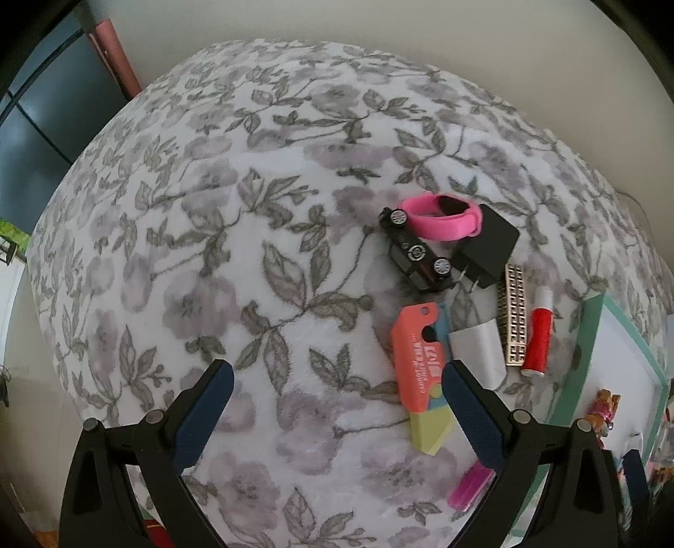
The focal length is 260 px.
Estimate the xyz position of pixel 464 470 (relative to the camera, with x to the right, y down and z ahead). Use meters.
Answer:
(0.098, 0.138, 0.144)

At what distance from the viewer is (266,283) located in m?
0.189

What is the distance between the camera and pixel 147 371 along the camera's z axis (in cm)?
17.2

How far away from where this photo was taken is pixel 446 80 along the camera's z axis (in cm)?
26.6

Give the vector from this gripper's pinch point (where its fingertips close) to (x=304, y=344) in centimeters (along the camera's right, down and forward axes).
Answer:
(-2.2, 0.3, 4.6)

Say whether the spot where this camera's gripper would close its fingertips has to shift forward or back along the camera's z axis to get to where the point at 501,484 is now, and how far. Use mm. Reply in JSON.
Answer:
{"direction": "back", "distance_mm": 90}

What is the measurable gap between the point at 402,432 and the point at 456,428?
1.62 inches

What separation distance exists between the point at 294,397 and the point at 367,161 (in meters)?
0.201

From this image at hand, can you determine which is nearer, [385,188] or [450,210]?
[450,210]

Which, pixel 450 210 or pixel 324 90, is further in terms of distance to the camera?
pixel 324 90

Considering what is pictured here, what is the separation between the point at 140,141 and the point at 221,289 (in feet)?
1.053

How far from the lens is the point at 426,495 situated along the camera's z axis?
0.460 ft

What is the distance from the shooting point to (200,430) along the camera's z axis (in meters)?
0.073

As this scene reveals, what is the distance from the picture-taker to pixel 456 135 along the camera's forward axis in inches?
8.95

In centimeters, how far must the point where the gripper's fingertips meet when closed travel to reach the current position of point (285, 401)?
6.5

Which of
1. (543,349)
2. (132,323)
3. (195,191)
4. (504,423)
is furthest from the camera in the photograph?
(195,191)

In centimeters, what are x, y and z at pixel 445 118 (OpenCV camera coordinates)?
(13.0, -20.3, 23.8)

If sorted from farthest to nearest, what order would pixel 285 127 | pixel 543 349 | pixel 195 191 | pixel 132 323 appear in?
pixel 285 127 > pixel 195 191 > pixel 132 323 > pixel 543 349

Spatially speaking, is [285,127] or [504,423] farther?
[285,127]

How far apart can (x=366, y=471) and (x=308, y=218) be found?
0.198 m

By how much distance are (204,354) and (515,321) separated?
0.777 feet

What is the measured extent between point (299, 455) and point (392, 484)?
7.1cm

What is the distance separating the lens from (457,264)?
7.10 inches

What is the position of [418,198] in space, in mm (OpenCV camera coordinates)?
(66, -73, 193)

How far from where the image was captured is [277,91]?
10.47 inches

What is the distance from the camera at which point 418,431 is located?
146mm

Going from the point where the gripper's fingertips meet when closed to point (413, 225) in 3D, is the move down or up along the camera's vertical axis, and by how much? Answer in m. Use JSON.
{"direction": "up", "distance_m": 0.078}
